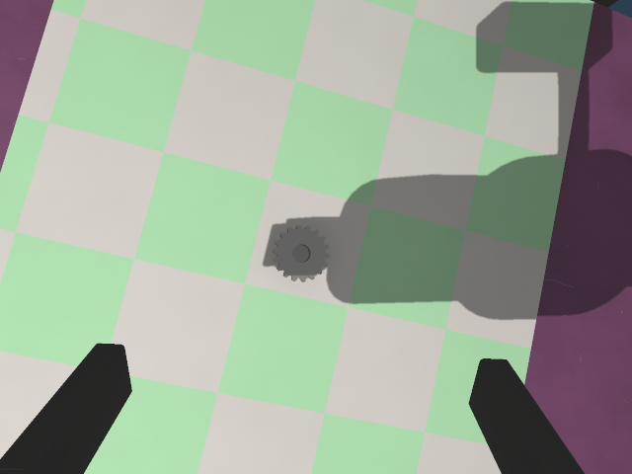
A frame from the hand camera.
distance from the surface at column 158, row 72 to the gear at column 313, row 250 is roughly five inches
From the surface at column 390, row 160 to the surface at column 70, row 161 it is seven inches.
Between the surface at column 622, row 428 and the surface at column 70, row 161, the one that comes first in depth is the surface at column 70, row 161.
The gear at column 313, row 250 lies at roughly eight inches from the camera.
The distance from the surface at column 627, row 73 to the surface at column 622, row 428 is nine inches.
